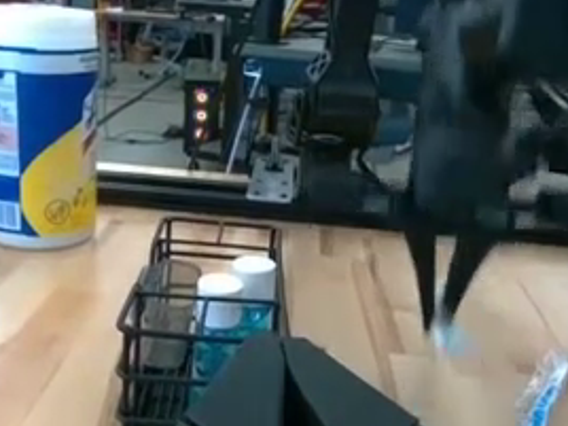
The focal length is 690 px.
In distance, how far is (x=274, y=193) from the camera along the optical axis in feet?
2.615

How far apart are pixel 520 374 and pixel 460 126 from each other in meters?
0.222

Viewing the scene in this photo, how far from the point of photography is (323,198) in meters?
0.791

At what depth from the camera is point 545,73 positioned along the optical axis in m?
0.370

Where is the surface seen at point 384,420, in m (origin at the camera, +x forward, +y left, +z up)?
(0.076, -0.011, -0.023)

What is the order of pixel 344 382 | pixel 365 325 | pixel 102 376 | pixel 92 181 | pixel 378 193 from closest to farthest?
pixel 344 382 → pixel 102 376 → pixel 365 325 → pixel 92 181 → pixel 378 193

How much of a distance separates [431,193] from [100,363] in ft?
0.820

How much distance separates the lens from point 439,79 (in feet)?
1.369

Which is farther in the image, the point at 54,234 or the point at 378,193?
the point at 378,193

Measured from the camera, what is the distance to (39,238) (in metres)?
0.639

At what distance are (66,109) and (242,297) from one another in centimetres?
33.6

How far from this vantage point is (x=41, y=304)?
53.8 centimetres

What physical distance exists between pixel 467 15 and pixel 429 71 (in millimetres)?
45

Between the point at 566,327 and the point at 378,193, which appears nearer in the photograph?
the point at 566,327

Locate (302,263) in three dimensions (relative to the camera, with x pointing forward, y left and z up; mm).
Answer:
(678, -16, -50)

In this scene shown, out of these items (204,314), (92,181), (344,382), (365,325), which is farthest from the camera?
(92,181)

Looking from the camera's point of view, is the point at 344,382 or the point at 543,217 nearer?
the point at 344,382

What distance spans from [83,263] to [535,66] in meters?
0.423

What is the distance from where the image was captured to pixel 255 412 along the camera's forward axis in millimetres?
77

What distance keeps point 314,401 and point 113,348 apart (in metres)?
0.434

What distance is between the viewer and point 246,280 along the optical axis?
14.85 inches

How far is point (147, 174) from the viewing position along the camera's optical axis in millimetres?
850

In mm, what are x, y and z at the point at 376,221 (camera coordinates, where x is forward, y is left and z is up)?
(796, -102, -11)
